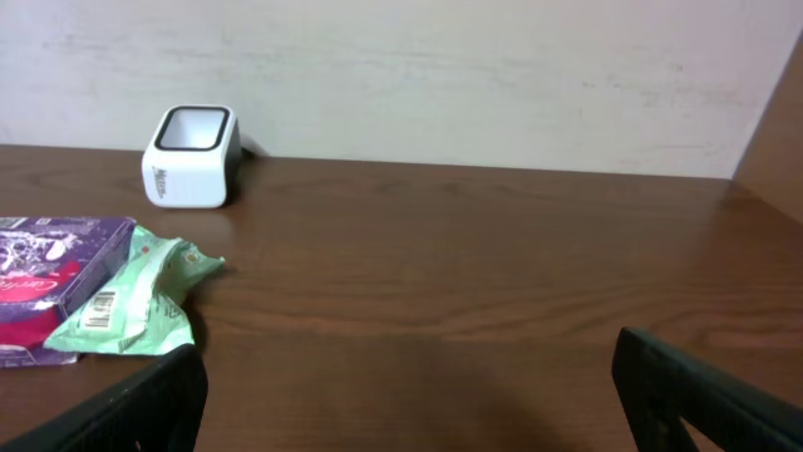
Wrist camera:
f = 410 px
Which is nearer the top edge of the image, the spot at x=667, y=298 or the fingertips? The spot at x=667, y=298 is closer to the top edge than the fingertips.
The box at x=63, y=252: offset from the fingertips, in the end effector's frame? In the tool frame, the offset from the fingertips to the box at x=63, y=252 is 24.4 cm to the left, 6.9 cm down and 18.4 cm forward.
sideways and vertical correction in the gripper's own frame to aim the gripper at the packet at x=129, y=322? Go 17.9 cm to the left and 9.9 cm down.
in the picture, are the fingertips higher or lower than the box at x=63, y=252 The fingertips are lower in the picture.
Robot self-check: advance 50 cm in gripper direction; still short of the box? no
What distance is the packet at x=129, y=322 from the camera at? That's 26.8 cm.
